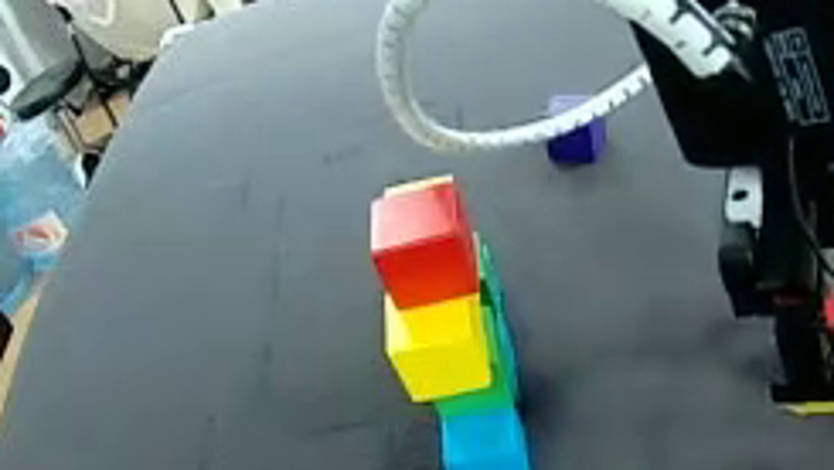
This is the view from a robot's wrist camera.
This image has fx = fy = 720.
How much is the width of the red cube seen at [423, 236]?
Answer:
Best guess: 34 mm.
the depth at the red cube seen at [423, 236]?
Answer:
It's 236 mm away.
